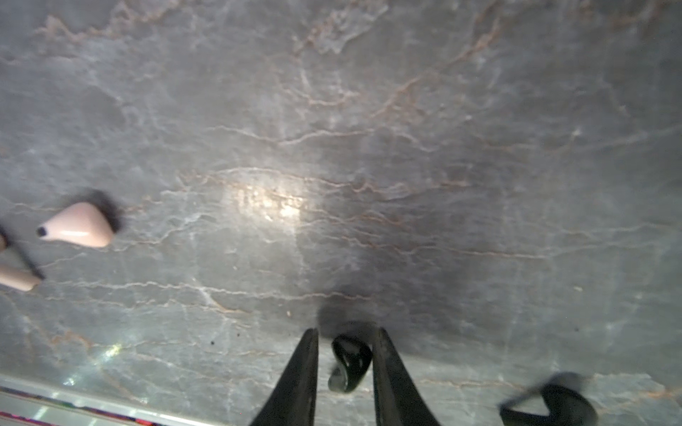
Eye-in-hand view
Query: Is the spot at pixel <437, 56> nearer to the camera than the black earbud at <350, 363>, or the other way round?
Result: The spot at pixel <437, 56>
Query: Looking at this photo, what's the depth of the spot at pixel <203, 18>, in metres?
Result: 0.07 m
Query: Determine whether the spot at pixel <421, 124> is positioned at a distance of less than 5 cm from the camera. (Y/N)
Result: N
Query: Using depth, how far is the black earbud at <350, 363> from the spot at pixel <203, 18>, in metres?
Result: 0.12 m
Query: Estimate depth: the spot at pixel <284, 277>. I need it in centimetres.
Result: 9 cm
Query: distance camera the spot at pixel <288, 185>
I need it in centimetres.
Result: 8 cm
